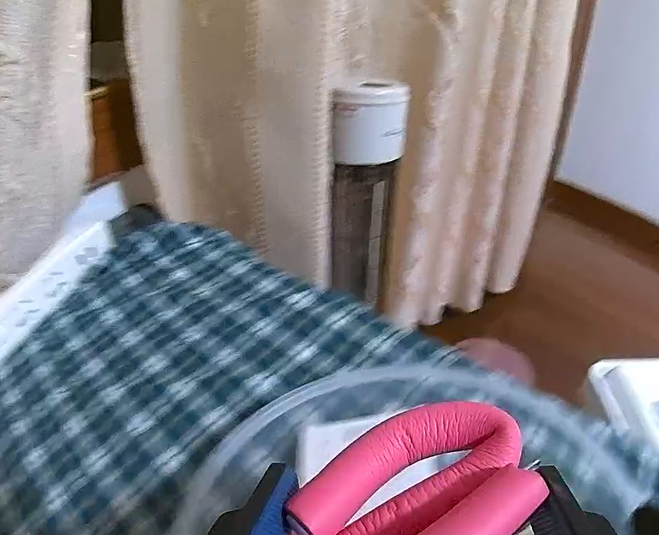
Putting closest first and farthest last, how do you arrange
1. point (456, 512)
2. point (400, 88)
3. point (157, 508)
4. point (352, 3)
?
point (456, 512) → point (157, 508) → point (400, 88) → point (352, 3)

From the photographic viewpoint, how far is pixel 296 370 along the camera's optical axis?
27.0 cm

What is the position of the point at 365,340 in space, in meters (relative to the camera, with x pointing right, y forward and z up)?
(0.024, 0.290, -0.050)

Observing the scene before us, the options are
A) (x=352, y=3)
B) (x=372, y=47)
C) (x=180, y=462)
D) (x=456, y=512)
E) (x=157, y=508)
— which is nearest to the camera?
(x=456, y=512)

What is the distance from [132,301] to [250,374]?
14.4 centimetres

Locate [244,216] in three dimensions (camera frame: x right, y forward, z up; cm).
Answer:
(-10.6, 52.9, 6.6)

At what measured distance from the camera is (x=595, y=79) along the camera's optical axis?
182.3cm

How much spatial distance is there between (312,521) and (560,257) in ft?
6.506

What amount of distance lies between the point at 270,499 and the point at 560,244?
6.865ft

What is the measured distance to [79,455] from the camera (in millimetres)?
219

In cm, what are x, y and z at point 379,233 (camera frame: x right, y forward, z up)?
(7.5, 65.2, 5.2)

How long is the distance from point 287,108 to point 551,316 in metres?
1.345

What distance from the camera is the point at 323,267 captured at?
1.875 feet

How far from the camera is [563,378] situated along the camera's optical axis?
1170 millimetres

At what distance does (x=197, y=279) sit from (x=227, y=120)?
8.05 inches

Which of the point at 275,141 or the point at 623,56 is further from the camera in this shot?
the point at 623,56

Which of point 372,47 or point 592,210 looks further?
point 592,210

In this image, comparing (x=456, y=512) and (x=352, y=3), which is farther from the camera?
(x=352, y=3)

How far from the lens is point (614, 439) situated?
0.682ft

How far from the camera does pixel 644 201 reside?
6.227ft

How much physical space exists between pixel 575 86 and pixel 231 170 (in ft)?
7.040

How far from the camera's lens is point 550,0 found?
0.883 metres

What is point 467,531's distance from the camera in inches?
2.90
